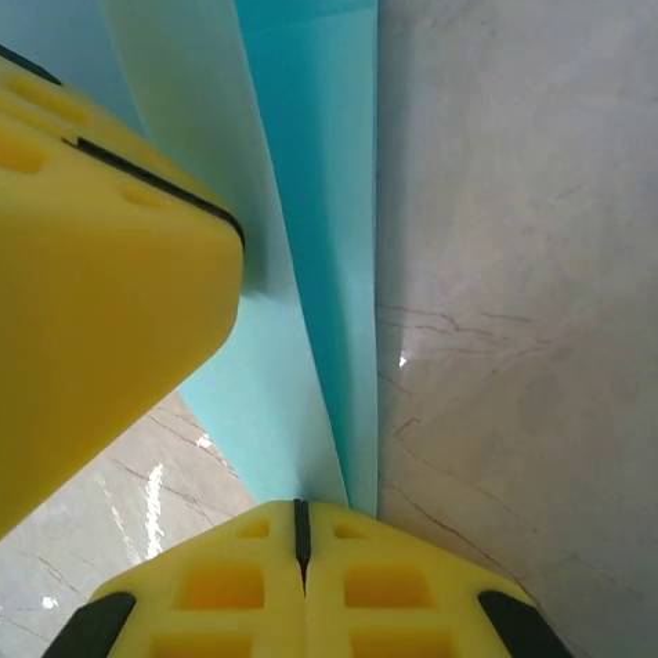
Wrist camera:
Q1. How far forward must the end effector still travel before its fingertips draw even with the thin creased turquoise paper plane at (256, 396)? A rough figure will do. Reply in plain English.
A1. The forward offset of the thin creased turquoise paper plane at (256, 396) from the gripper's fingertips along the approach axis is 9 millimetres.

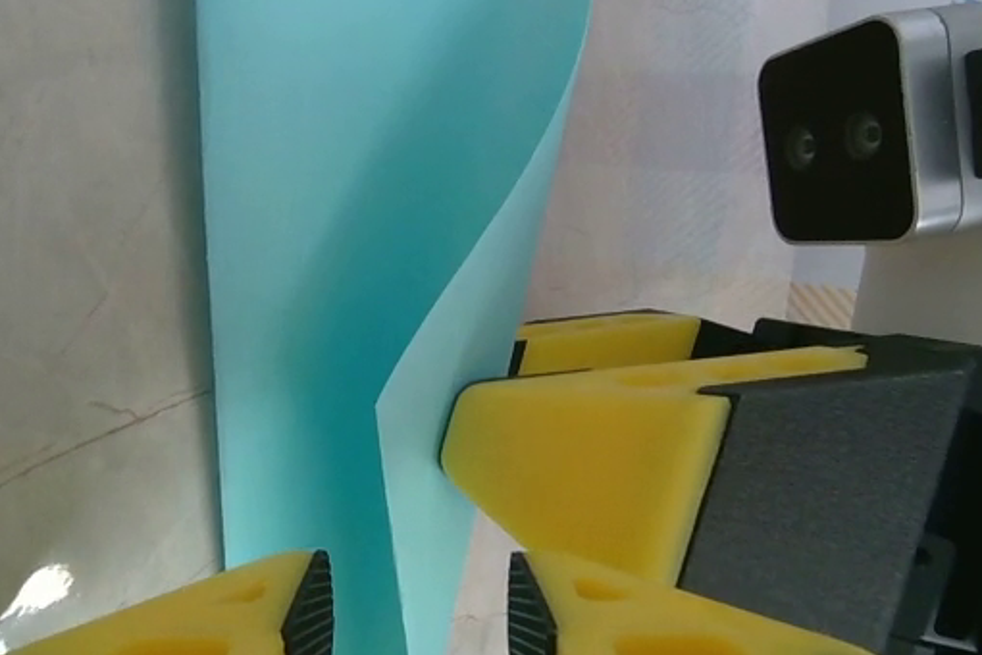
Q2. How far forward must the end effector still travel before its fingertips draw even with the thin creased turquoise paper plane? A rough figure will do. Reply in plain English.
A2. The forward offset of the thin creased turquoise paper plane from the gripper's fingertips along the approach axis is 62 millimetres.

